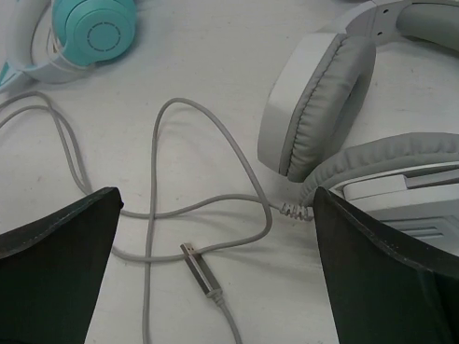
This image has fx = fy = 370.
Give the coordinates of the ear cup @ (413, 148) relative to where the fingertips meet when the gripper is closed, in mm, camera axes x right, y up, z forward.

[101, 22, 39]

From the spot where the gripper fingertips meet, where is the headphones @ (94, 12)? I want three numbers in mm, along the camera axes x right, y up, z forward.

[-124, 156, 198]

